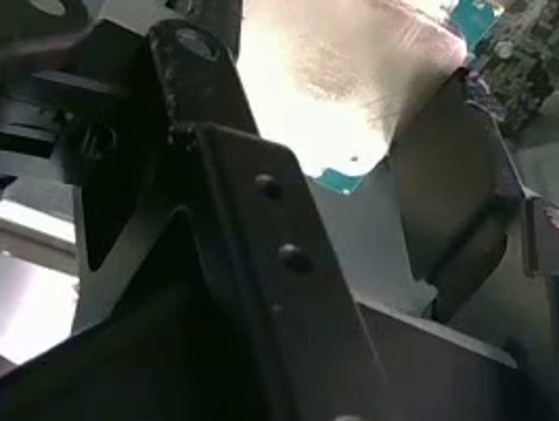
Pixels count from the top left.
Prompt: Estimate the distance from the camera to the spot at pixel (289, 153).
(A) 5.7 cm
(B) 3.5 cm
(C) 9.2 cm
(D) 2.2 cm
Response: C

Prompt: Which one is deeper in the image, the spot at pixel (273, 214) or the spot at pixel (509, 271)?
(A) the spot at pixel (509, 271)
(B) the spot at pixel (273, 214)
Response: A

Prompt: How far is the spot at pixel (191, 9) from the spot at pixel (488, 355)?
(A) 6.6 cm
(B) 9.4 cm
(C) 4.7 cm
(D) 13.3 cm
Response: A

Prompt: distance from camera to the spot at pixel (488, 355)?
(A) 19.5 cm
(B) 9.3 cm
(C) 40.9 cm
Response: B

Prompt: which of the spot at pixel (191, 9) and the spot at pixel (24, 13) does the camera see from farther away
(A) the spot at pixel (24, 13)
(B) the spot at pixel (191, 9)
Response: B

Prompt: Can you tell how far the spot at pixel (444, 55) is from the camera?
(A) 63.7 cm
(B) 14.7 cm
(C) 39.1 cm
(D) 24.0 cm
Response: B

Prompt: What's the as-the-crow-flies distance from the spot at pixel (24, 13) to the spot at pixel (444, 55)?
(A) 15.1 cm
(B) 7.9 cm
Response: B

